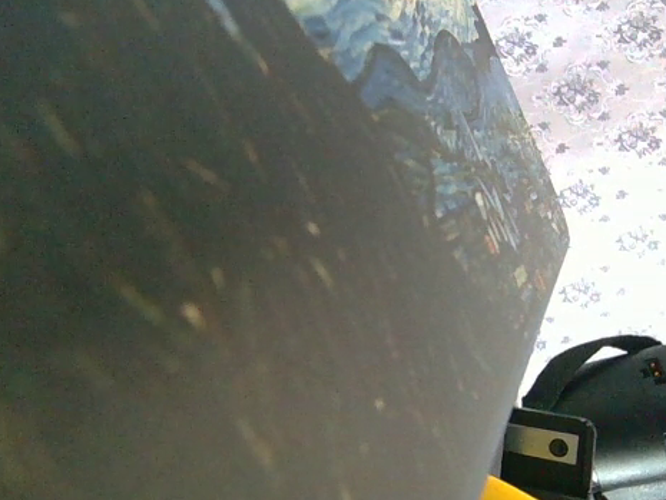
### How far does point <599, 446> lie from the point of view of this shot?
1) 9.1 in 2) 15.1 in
1)

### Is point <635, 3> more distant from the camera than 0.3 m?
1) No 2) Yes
2)

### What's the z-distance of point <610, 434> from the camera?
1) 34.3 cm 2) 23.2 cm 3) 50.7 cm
2)

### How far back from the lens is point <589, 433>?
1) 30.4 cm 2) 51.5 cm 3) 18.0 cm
3)

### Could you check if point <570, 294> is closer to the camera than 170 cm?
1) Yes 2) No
1)

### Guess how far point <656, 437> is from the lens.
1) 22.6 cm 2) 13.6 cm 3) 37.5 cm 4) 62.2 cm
1)

